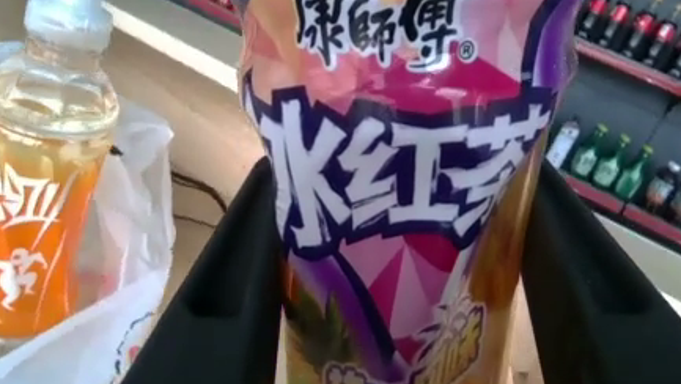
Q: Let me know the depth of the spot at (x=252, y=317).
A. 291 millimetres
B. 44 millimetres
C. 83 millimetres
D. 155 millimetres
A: C
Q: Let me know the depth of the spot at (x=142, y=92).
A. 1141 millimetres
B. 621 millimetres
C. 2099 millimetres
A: B
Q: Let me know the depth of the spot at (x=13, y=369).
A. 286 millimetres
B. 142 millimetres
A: A
